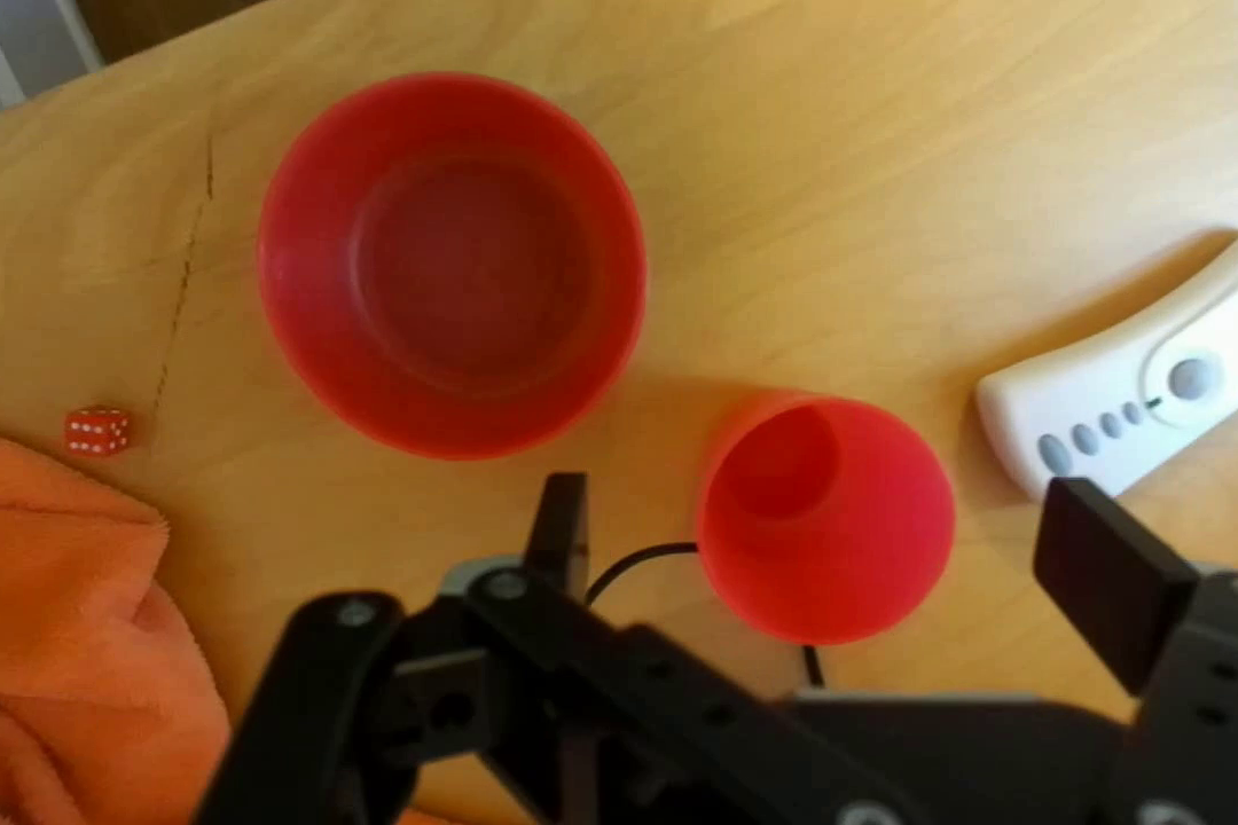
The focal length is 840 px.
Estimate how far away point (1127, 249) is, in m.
0.32
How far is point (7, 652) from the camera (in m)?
0.29
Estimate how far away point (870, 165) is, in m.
0.31
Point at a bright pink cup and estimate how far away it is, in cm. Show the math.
Location: (830, 521)
Endpoints: (812, 646), (839, 397)
Size in pixels = sqrt((839 - 812)^2 + (646 - 397)^2) = 250 px
Actual size ≈ 9.3 cm
Depth = focal length * actual size / size in pixels = 840 * 9.3 / 250 = 31.2 cm
